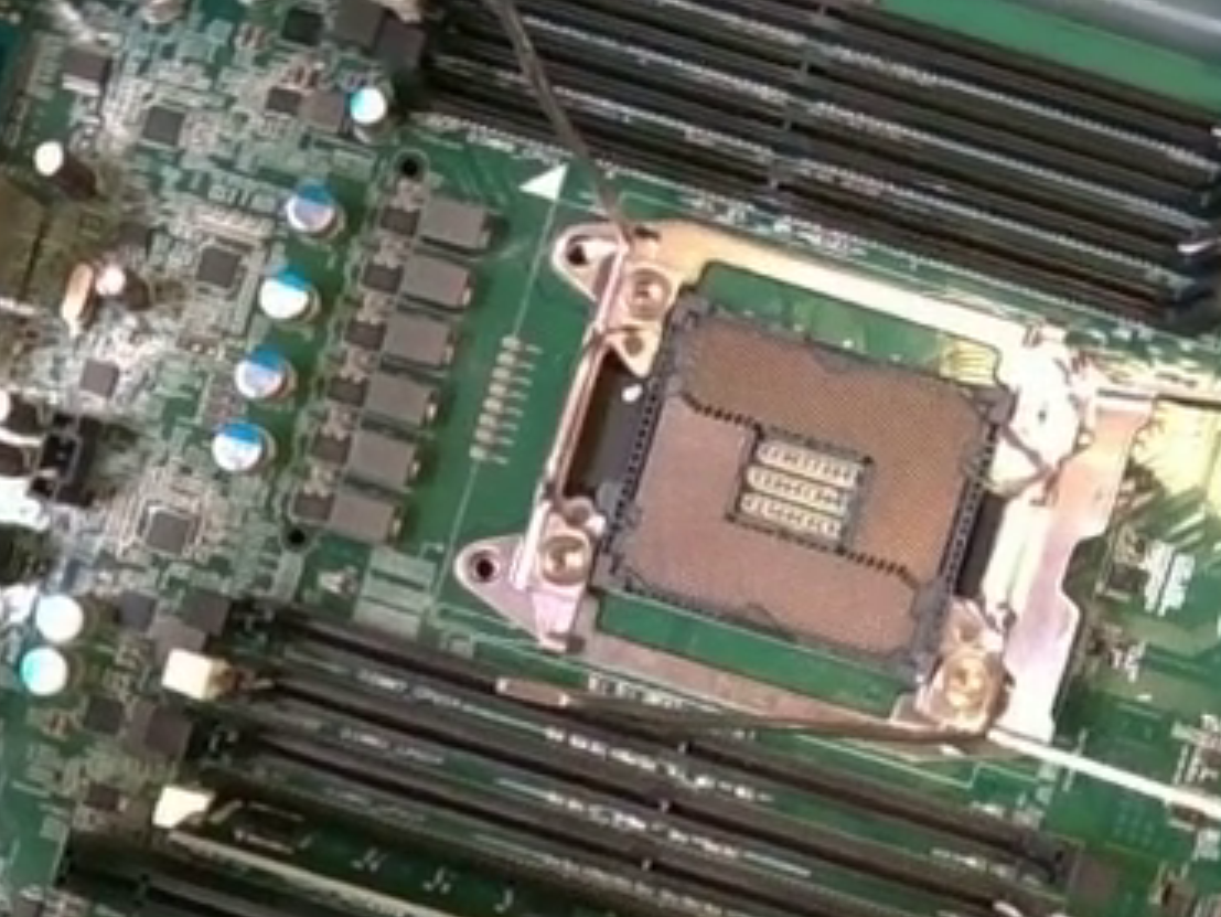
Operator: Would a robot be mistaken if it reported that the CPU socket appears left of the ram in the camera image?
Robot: yes
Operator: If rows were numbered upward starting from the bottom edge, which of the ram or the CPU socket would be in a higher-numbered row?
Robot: the CPU socket
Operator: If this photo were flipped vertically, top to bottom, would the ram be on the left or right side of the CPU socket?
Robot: left
